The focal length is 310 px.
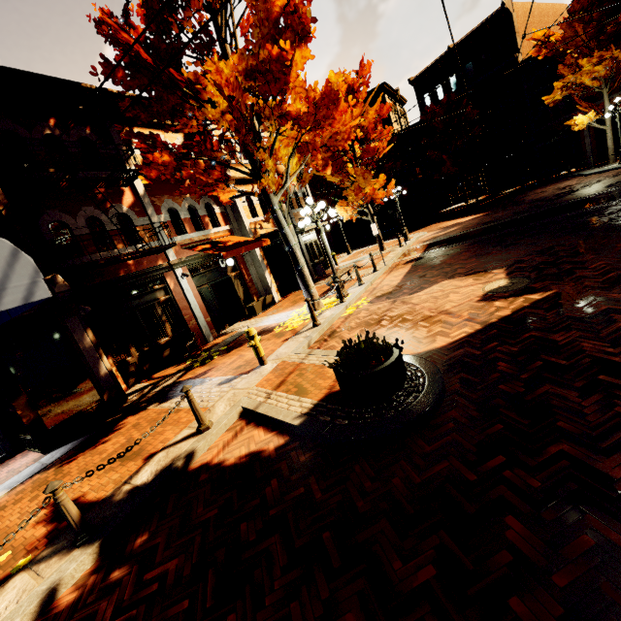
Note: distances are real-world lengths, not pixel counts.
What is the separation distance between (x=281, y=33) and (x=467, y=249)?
31.0 ft

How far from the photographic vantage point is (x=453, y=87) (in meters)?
31.4

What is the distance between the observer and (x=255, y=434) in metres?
5.02

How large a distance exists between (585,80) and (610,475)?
89.2ft

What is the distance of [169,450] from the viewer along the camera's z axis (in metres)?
5.21

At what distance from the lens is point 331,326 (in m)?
9.05

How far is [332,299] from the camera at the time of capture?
11.7m

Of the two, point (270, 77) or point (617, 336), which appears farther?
point (270, 77)

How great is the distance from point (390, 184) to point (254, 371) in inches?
601

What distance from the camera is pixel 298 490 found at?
3566 mm

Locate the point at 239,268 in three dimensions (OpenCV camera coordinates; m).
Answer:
(-3.42, -2.03, 14.91)

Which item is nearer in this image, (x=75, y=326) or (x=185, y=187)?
(x=75, y=326)

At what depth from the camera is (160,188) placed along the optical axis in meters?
12.0

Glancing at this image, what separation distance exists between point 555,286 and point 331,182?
33643 millimetres

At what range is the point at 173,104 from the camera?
8430 mm

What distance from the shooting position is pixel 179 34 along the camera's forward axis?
10.5 m

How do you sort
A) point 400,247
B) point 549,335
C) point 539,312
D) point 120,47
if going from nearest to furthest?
point 549,335 → point 539,312 → point 120,47 → point 400,247

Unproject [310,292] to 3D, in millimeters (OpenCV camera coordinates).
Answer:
(17, -622, 10766)

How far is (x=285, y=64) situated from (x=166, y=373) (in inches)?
361

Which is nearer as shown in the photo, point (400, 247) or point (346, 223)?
point (400, 247)

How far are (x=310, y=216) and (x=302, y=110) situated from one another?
320cm

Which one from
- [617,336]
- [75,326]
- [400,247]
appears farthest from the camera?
[400,247]

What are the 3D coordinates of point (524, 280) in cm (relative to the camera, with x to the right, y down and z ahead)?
(489, -68, 710)
